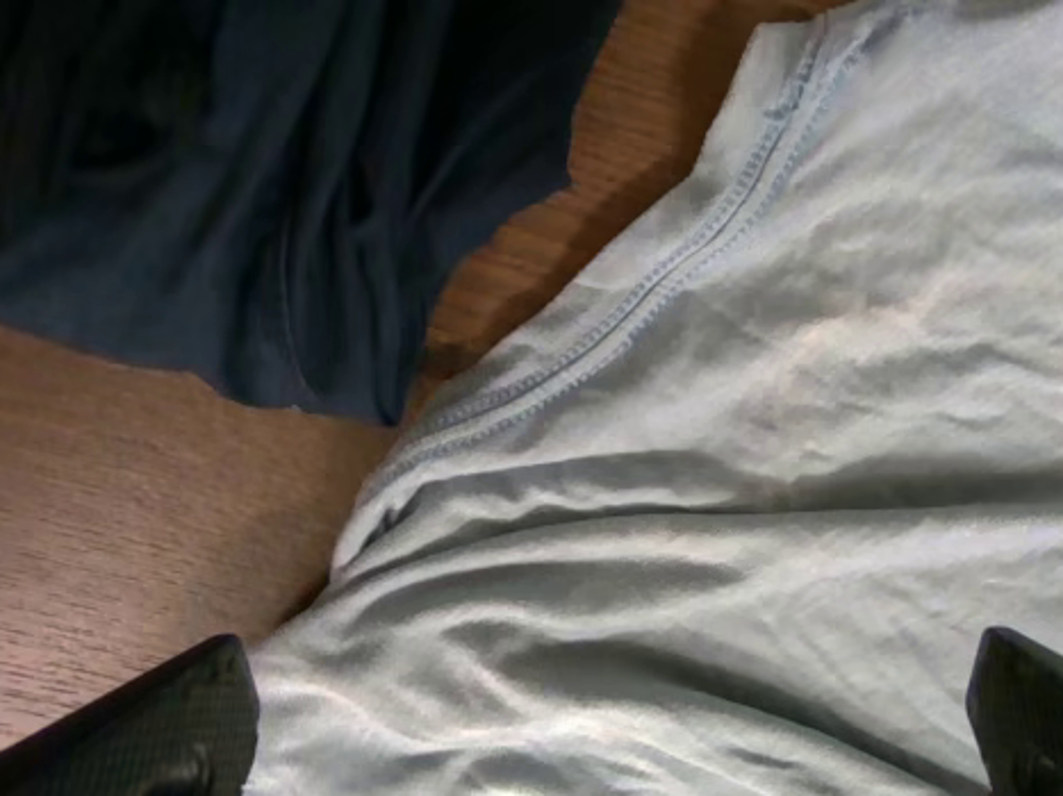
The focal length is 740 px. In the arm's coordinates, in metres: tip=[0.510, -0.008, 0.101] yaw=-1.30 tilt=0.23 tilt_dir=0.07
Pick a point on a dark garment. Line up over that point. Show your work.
Dark garment: at (203, 178)
Where the gripper would land: (597, 449)
Gap right in the image ≈ -0.076 m
Gap up in the image ≈ 0.065 m
Image right, in the arm's axes = (cos(yaw), sin(yaw)) = (cos(-1.30), sin(-1.30)) = (0.267, -0.964)
Image up, in the arm's axes = (-sin(yaw), cos(yaw)) = (0.964, 0.267)
Move = gap right × image right + gap up × image up = -0.076 × (0.267, -0.964) + 0.065 × (0.964, 0.267) = (0.042, 0.091) m
New position = tip + move = (0.510, -0.008) + (0.042, 0.091) = (0.552, 0.083) m
Distance to move = √(0.042² + 0.091²) = 0.100 m
Already lined up (within 0.02 m)? 0.100 ≥ 0.02, so no
